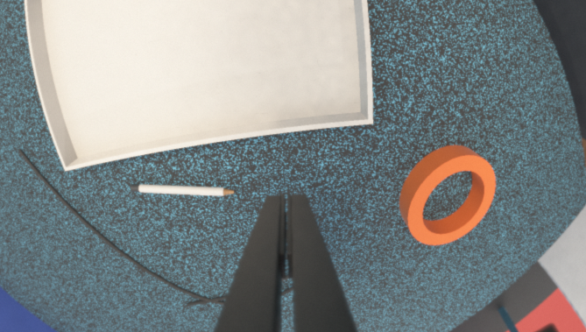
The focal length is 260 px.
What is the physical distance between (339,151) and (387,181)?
0.06m

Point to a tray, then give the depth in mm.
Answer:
(195,55), 180 mm

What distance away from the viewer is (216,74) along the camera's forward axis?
0.19 metres

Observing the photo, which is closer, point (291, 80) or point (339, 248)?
point (291, 80)

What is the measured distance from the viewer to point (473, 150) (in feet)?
0.73

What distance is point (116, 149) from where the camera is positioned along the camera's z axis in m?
0.21

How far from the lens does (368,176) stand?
0.768 feet

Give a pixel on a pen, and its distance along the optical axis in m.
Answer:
[181, 189], 0.227 m

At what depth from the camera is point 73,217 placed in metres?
0.25

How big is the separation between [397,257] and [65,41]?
425 millimetres

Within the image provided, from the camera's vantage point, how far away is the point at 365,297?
31.8cm

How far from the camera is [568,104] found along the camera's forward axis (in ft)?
0.64

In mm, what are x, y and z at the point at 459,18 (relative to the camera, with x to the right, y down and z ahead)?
(140, -128, 169)

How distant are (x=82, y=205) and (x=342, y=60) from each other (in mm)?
320

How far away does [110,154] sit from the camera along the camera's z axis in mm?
198

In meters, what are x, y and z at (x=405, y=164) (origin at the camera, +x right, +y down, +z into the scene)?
(0.105, -0.002, 0.229)

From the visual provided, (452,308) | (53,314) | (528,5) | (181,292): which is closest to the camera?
(528,5)

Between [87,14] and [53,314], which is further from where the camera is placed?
[53,314]

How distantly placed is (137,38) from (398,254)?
0.34m
